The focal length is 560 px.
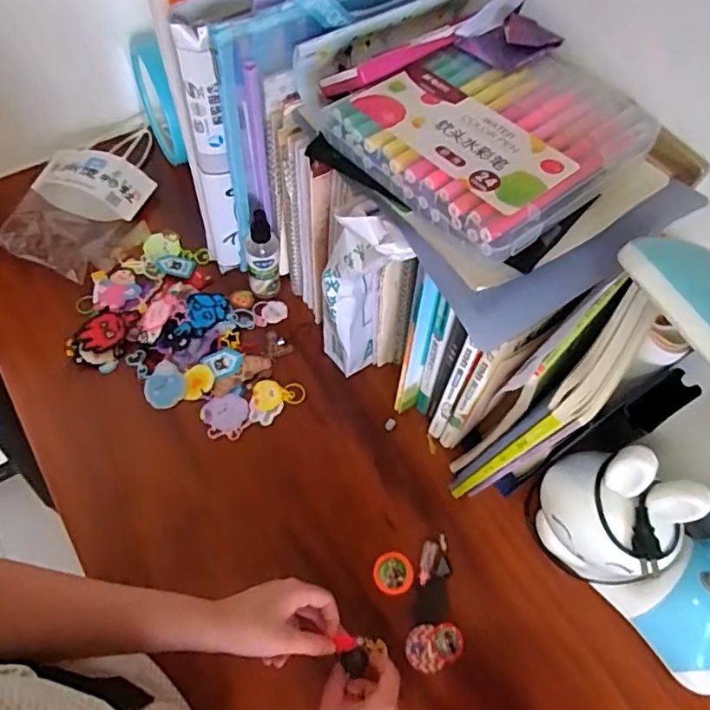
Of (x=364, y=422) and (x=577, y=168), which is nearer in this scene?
(x=577, y=168)

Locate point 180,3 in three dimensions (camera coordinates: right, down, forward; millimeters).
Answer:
(-135, -273, 436)

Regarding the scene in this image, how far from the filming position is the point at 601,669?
529mm

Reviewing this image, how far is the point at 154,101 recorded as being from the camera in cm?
80.0

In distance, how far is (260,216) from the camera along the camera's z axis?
0.605 m

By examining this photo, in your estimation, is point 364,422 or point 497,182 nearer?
point 497,182

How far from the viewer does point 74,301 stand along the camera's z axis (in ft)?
2.347

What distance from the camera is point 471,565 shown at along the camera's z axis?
1.910ft

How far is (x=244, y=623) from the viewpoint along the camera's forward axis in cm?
45.1

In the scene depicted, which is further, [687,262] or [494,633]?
[494,633]

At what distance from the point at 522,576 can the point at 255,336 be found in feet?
1.310

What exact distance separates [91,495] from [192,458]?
0.161 metres

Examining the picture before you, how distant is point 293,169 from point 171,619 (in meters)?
0.390

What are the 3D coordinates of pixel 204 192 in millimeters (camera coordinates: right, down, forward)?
(-158, -171, 593)

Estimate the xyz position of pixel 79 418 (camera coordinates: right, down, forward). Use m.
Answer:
(-0.338, 0.078, 0.692)

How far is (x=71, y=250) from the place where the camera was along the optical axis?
27.07 inches

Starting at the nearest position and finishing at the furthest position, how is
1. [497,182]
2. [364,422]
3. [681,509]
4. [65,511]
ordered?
[497,182], [681,509], [364,422], [65,511]

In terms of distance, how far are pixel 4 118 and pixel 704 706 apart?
1.197 metres

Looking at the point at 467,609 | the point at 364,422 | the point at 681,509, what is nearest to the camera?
the point at 681,509

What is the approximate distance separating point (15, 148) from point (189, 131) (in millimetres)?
603

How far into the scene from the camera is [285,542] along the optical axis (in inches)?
22.89

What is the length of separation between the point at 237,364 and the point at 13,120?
2.192 feet

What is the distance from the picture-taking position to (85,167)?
74.0 centimetres
